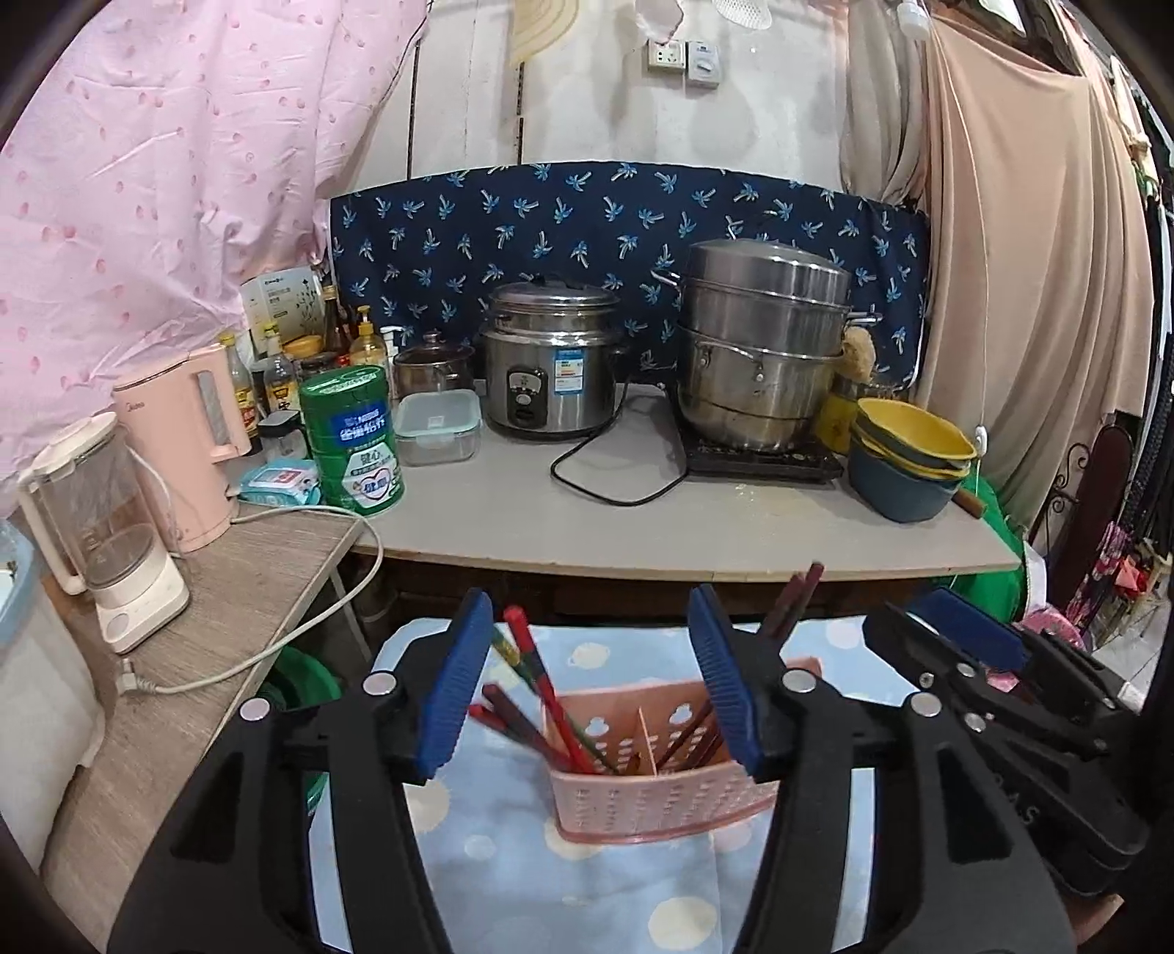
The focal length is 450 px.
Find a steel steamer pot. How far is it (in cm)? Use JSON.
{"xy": [552, 339], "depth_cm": 70.0}
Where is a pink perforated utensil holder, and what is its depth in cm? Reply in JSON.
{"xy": [650, 806], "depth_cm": 22.9}
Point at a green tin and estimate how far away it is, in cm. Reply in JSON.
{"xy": [344, 405], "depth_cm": 49.6}
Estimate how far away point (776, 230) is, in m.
0.82
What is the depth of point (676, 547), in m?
0.55
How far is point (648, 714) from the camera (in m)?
0.27
